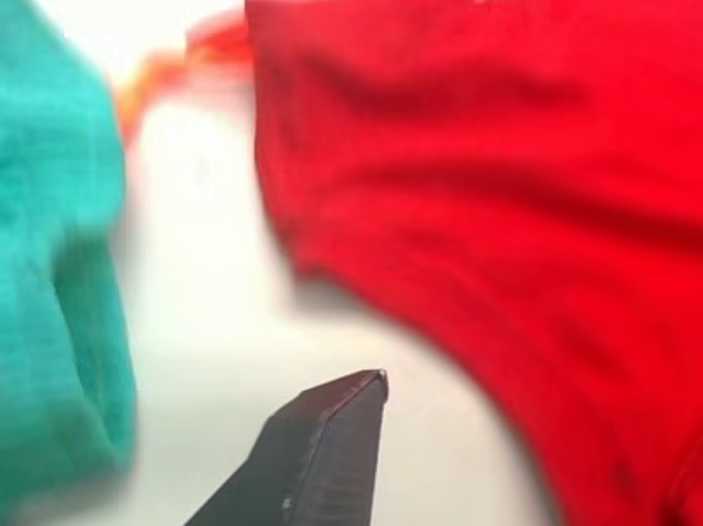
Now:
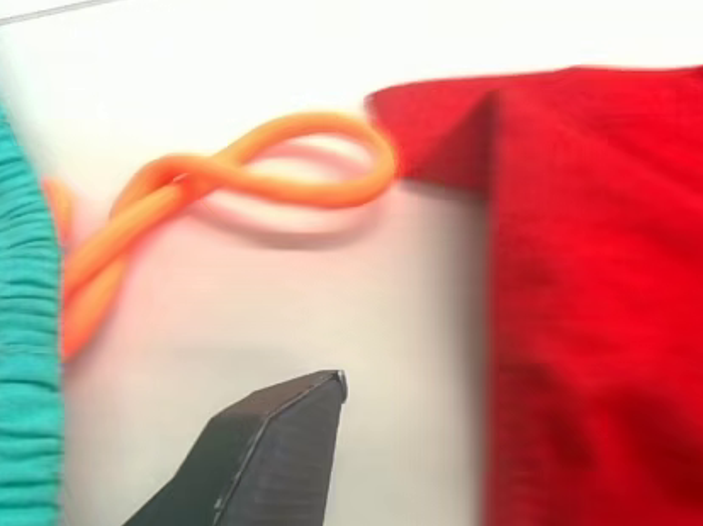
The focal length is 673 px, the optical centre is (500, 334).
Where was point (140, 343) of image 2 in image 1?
[221, 145]
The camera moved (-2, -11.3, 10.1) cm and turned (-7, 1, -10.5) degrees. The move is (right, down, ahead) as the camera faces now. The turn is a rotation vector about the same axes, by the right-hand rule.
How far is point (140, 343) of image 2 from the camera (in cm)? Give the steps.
In image 1: (221, 145)
Lens distortion: small
Corrected for the turn = (221, 145) rotated by (7, -1, 10.5) degrees = (242, -1)
Disparity in y = -1 - 343 = -344 px
Pixels from centre = -1 - 334 = -335 px
Depth = (focal length · move down - pixels from centre · move ahead) / disparity = (673 · (-11.3) - (-335) · 10.1) / (-344) = (-7604.9 - (-3383.5)) / (-344) = -4221.4 / (-344) = 12.3 cm
